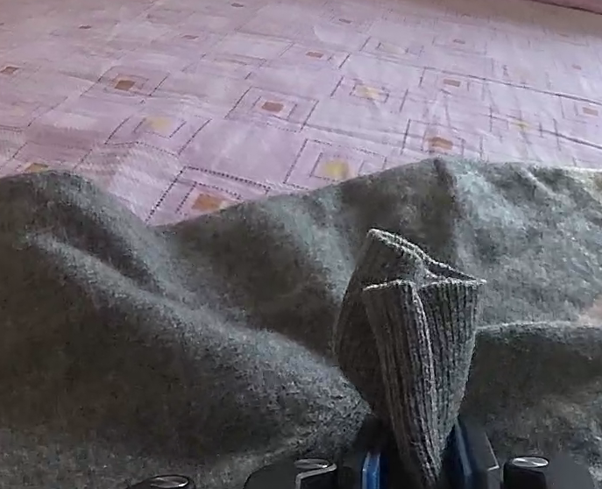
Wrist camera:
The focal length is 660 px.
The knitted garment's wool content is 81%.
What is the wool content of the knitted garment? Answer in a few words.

81% wool

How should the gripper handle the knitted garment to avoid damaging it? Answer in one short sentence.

Hold the ribbed part gently and lift slowly so the knit doesn't stretch or snag.

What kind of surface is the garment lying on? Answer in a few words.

Pink cloth with a square pattern

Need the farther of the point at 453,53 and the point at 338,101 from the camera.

The point at 453,53.

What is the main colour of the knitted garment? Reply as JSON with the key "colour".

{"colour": "grey"}

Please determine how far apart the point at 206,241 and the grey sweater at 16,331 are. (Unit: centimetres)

6.7 cm.

